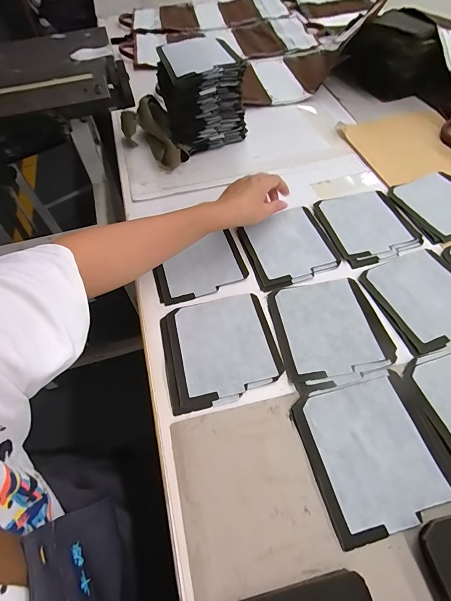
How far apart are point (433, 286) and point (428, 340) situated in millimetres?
88

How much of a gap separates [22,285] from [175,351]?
183mm

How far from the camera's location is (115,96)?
0.59m

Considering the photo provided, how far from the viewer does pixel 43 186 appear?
5.737ft

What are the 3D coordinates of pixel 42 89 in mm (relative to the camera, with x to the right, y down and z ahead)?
(-322, -372, 575)

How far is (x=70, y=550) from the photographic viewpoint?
0.27 metres

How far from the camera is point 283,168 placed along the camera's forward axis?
24.44 inches

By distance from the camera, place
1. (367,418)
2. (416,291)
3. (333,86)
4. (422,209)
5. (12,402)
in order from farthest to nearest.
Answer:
1. (333,86)
2. (422,209)
3. (416,291)
4. (367,418)
5. (12,402)

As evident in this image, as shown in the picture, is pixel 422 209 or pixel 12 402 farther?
pixel 422 209

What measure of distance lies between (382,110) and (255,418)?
736mm

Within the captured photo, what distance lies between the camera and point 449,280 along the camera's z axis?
0.45m

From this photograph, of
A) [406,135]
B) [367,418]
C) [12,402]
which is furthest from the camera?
[406,135]

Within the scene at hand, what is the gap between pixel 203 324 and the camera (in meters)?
0.43

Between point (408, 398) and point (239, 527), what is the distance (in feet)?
0.73

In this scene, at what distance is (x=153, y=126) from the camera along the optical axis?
2.191ft

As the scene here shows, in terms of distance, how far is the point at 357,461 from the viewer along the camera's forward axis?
328 millimetres

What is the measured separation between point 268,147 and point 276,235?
254mm

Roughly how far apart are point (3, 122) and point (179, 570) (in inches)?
28.24

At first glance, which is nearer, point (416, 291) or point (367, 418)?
point (367, 418)

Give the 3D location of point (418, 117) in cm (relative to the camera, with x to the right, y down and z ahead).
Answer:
(41.3, -39.2, 69.7)

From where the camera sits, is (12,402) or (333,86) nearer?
(12,402)

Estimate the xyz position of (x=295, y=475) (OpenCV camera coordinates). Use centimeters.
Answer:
(7.0, 17.5, 32.6)

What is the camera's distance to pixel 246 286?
1.534ft
